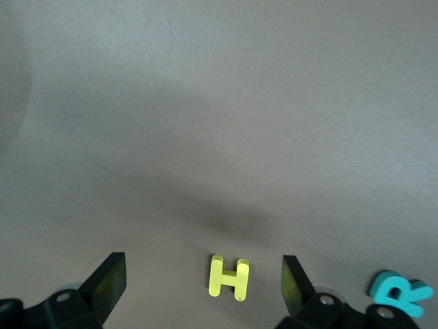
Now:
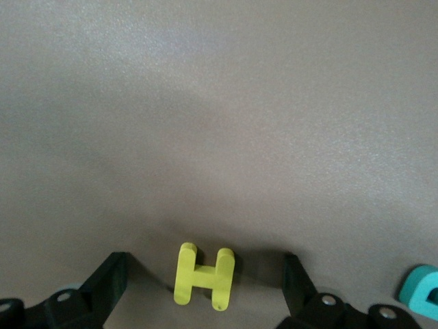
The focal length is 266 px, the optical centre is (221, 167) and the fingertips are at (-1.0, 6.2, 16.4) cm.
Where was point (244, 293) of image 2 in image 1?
[257, 289]
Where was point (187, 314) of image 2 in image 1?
[218, 303]
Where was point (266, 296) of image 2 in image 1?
[273, 291]
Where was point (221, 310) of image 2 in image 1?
[241, 300]
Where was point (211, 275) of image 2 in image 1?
[233, 277]
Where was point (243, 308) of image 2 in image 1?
[257, 299]
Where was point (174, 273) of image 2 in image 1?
[208, 274]
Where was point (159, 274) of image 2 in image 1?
[194, 271]
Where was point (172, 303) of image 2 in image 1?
[207, 295]
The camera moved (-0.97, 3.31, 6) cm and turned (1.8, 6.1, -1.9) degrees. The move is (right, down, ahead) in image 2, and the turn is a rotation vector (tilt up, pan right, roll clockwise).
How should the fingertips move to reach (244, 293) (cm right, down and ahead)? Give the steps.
Same point in image 1: (257, 289)
Lens distortion: small
Without the rotation = (257, 289) rotated by (-1.8, -6.1, 1.9) degrees = (225, 299)
Shift in x = 225 - 244 = -19 px
Pixels from centre = 225 - 221 = 4 px
Depth = (focal length * move right - pixels from centre * move ahead) / shift = (266 * (-0.97) - 4 * 6) / (-19) = (-258.02 - 24) / (-19) = -282.02 / (-19) = 14.8 cm
Right of the camera = (x - centre x) * depth / focal length = (244 - 221) * 14.8 / 266 = 1.3 cm
Down from the camera = (y - centre y) * depth / focal length = (293 - 167) * 14.8 / 266 = 7.0 cm
Offset = (right, down, depth) - fingertips = (1.3, 7.0, 14.8) - (-1.0, 6.2, 16.4) = (2.3, 0.8, -1.6) cm
Between the fingers? maybe
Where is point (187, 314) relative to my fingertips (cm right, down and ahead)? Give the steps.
Same point in image 1: (218, 303)
Lens distortion: small
Without the rotation = (218, 303) rotated by (-1.8, -6.1, 1.9) degrees = (184, 314)
Shift in x = 184 - 187 = -3 px, too small to triangulate
Depth by eye: about 14.7 cm
Right of the camera = (x - centre x) * depth / focal length = (187 - 221) * 14.7 / 266 = -1.9 cm
Down from the camera = (y - centre y) * depth / focal length = (314 - 167) * 14.7 / 266 = 8.1 cm
Offset = (right, down, depth) - fingertips = (-1.9, 8.1, 14.7) - (-1.0, 6.2, 16.4) = (-0.9, 1.9, -1.7) cm
Between the fingers? no
